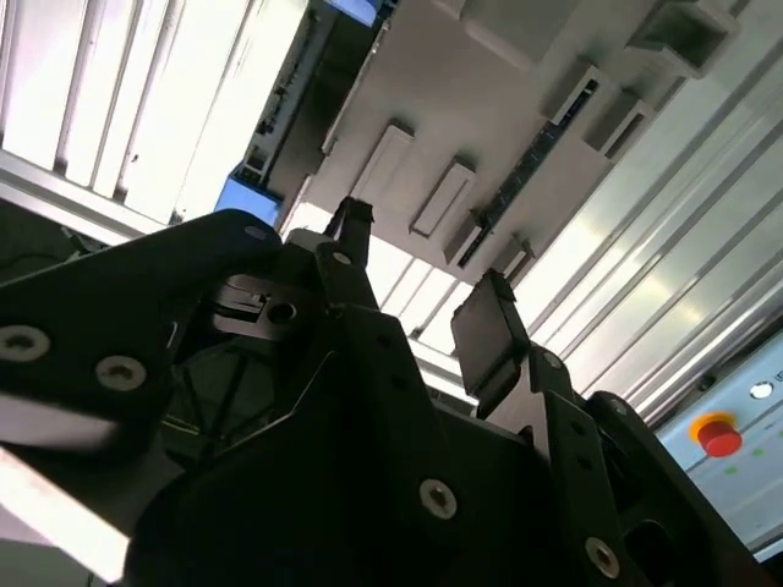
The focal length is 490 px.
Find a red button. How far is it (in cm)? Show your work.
Position in the image: (716, 433)
Edge pixels: (706, 452), (732, 426)
Span in the image = sqrt((732 - 706)^2 + (452 - 426)^2) = 37 px
Real span ≈ 2.9 cm
Depth = focal length * real span / span in the image = 490 * 2.9 / 37 = 38.4 cm
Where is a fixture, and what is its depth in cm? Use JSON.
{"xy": [489, 73], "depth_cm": 28.5}
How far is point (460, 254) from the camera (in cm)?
32.2
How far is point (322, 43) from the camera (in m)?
0.146
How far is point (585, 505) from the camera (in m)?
0.074
